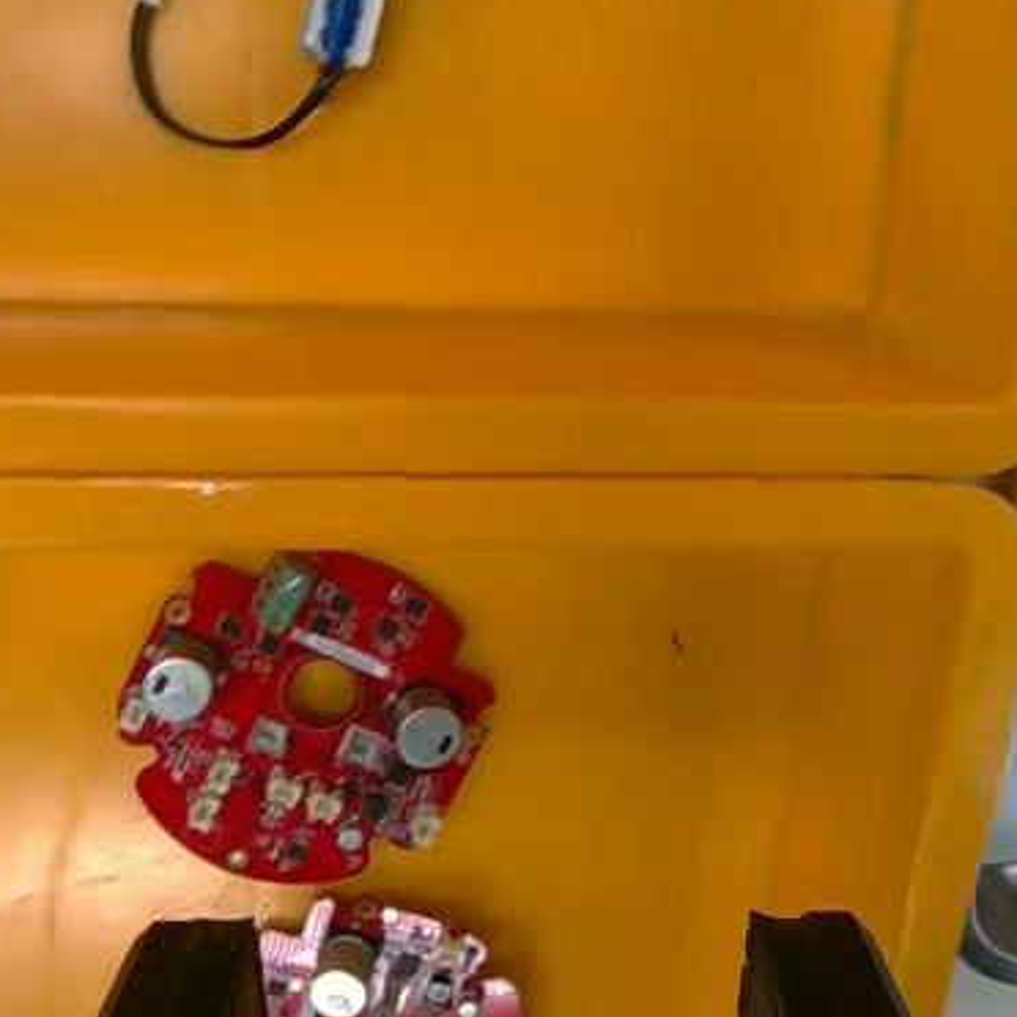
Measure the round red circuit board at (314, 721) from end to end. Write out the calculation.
Actual size ~ 9.1 cm
Edges: (149, 639), (456, 792)
Size in the image = sqrt((456 - 149)**2 + (792 - 639)**2) = 343 px
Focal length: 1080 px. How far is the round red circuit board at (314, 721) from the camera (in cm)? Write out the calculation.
Distance = focal length * actual size / size in the image = 1080 * 9.1 / 343 = 28.7 cm
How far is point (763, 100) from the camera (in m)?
0.258
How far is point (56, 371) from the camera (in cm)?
21.0
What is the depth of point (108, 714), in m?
0.283
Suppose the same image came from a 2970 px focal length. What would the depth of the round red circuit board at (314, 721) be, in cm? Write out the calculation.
Distance = focal length * actual size / size in the image = 2970 * 9.1 / 343 = 78.8 cm
